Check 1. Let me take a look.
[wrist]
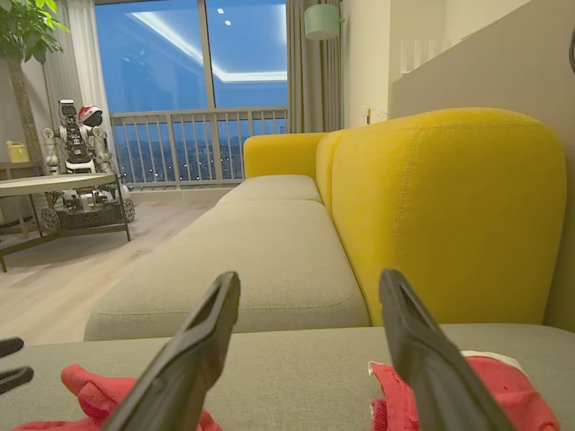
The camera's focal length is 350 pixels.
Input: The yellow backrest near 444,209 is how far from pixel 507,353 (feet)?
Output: 0.7 feet
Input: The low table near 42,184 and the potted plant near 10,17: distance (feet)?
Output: 5.1 feet
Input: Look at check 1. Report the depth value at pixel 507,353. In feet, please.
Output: 1.3 feet
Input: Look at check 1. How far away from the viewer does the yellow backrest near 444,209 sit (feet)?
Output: 1.7 feet
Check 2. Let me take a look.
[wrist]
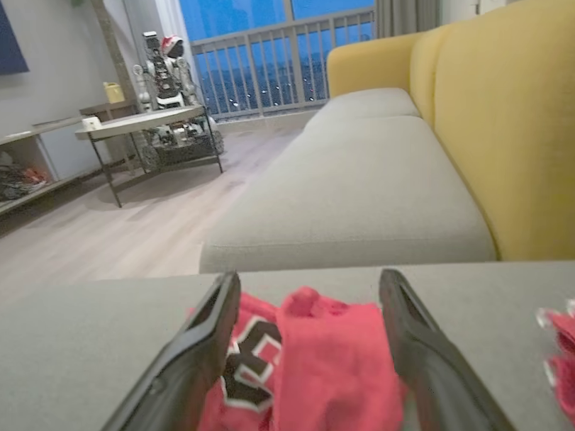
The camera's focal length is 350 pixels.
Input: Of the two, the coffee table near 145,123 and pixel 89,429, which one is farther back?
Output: The coffee table near 145,123
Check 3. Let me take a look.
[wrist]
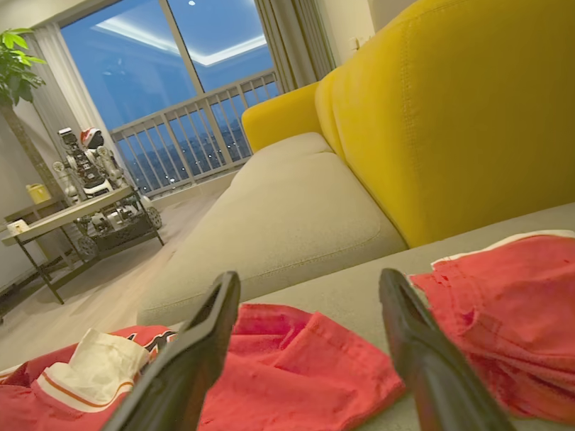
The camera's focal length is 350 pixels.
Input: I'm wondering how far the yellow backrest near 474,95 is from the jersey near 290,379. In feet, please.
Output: 1.4 feet
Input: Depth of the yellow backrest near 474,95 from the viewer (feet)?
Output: 1.5 feet
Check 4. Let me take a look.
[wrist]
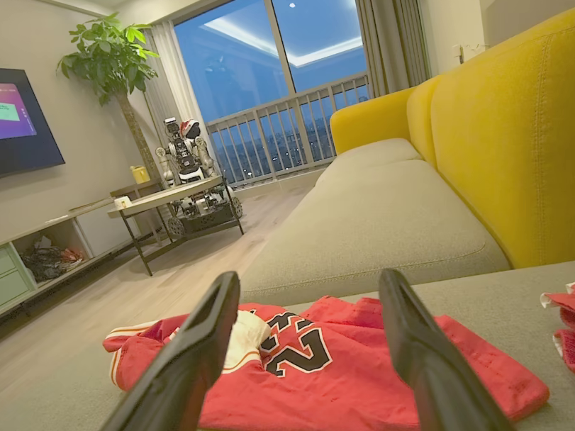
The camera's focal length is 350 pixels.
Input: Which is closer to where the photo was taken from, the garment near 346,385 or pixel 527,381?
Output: Pixel 527,381
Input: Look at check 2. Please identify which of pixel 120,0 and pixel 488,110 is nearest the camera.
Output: Pixel 488,110
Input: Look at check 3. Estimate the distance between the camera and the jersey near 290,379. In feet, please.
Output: 0.9 feet
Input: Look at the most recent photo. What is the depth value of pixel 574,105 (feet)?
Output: 1.4 feet
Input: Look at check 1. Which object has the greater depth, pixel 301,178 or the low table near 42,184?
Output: Pixel 301,178
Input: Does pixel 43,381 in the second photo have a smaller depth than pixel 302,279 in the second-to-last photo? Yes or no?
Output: Yes
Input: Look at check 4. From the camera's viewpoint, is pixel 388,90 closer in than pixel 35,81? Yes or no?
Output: No
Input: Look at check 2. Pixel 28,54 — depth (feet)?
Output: 7.8 feet
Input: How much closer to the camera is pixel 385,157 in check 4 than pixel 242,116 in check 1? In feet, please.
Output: 5.7 feet
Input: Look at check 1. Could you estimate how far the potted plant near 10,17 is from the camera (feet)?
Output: 8.1 feet
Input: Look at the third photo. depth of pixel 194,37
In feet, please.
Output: 10.6 feet
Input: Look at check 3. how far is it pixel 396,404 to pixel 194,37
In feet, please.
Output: 11.7 feet
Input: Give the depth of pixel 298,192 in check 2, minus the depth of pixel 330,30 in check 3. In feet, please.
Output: -6.2 feet
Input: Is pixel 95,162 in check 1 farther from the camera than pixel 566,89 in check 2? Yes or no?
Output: Yes
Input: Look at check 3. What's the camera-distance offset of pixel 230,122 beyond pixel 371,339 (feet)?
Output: 10.3 feet
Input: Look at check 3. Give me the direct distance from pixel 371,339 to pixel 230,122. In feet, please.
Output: 11.0 feet
